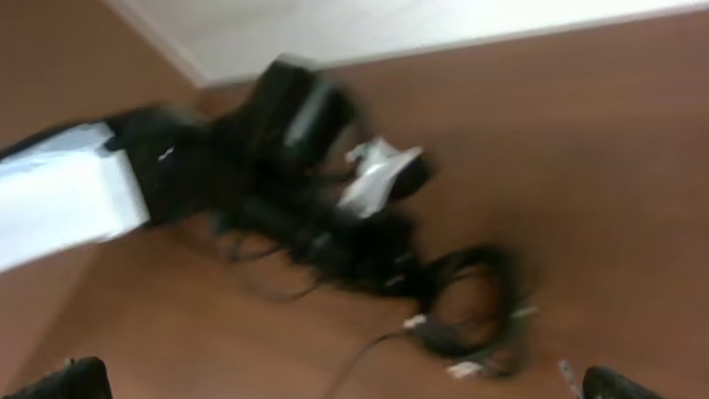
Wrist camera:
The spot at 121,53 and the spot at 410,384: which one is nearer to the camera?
The spot at 410,384.

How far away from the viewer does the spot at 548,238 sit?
0.450 metres.

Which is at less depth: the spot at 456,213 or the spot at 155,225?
The spot at 155,225.

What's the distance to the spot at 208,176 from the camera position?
0.298 metres.

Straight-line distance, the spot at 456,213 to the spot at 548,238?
0.103 metres.

